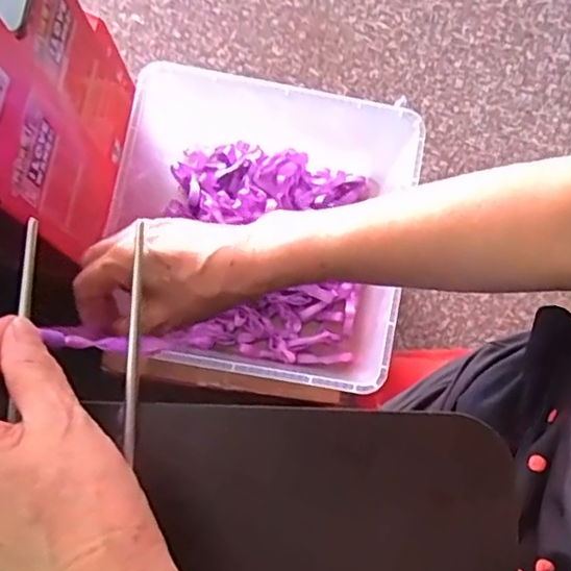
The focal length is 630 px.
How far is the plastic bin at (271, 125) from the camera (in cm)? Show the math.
Endpoints: (128, 129), (418, 182)
True size ≈ 32.6 cm
Size in pixels = √((418 − 128)² + (182 − 129)²) = 295 px
Depth = focal length × true size / size in pixels = 630 × 32.6 / 295 = 69.6 cm
